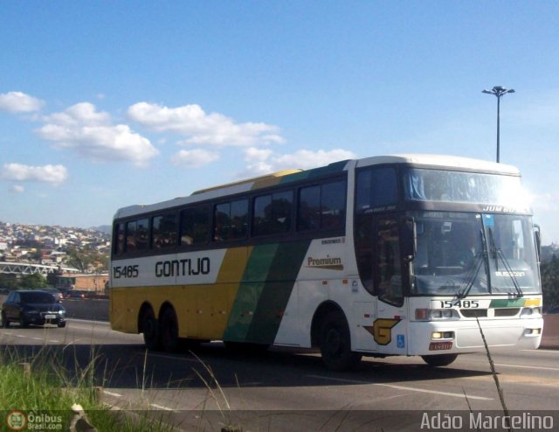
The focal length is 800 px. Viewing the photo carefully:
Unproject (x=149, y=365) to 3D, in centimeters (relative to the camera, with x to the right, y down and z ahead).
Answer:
(-265, 305, 1647)

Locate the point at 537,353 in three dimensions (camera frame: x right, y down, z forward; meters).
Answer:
(6.27, 3.34, 19.56)

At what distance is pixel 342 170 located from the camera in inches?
547

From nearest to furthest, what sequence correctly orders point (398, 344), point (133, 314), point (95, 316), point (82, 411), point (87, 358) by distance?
1. point (82, 411)
2. point (398, 344)
3. point (87, 358)
4. point (133, 314)
5. point (95, 316)

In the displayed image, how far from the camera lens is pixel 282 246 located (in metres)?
15.3

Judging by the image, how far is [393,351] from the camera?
489 inches

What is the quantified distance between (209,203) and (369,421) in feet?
32.3

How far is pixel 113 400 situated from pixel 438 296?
226 inches

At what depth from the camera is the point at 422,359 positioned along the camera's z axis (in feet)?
54.3

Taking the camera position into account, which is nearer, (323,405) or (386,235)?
(323,405)

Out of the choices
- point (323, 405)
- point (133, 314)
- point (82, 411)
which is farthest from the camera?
point (133, 314)

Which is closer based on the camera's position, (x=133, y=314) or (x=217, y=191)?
(x=217, y=191)

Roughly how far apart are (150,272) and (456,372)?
956 centimetres

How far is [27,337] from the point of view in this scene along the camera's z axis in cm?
2412

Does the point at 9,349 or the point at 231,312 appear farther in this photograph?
the point at 231,312

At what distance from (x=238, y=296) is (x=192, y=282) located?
214cm

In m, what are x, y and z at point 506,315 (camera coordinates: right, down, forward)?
(3.64, 1.59, 12.94)

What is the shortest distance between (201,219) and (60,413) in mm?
11475

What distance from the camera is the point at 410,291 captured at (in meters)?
12.3

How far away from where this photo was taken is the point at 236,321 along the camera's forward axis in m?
17.1

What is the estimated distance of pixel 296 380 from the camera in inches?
521

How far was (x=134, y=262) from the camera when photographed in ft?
72.1

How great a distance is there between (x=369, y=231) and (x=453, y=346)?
2.27m
